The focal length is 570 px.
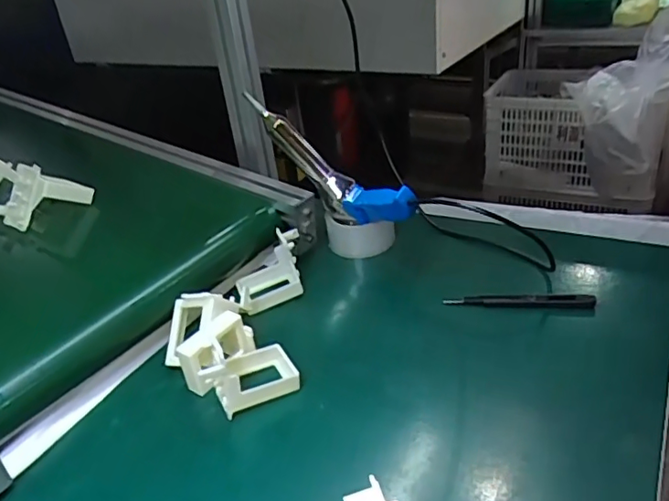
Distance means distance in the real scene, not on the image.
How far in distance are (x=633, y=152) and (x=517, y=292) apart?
1.08 m

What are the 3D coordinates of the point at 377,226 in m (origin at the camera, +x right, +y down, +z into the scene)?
(0.056, -0.031, 0.737)

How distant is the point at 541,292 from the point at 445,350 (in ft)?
0.44

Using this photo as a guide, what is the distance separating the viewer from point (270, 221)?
73.2cm

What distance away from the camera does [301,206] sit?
0.72m

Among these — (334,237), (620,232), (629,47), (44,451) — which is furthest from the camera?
(629,47)

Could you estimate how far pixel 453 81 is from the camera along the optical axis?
2391mm

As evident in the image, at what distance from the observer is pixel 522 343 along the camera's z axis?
1.928 ft

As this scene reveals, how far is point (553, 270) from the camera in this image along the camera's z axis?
659 mm

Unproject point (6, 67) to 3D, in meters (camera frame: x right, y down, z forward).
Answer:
(-0.953, -0.533, 1.656)

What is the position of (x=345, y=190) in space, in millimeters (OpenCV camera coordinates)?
(14, -78, 746)

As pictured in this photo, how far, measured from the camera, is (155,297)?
2.040 ft

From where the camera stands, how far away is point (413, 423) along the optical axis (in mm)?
518

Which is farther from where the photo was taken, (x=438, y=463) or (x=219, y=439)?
(x=219, y=439)

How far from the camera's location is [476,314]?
63.4 centimetres

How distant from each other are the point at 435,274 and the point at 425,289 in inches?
1.18

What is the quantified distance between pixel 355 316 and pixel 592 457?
290mm

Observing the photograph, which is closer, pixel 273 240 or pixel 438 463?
pixel 438 463

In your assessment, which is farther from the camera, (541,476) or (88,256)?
(88,256)

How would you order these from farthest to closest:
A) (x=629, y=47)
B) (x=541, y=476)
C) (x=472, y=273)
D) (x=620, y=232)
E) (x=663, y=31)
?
(x=629, y=47) > (x=663, y=31) > (x=620, y=232) > (x=472, y=273) > (x=541, y=476)

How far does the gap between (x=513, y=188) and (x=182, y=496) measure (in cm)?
151.0

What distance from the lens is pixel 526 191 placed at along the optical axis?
175.5cm

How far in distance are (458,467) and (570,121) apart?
1399 mm
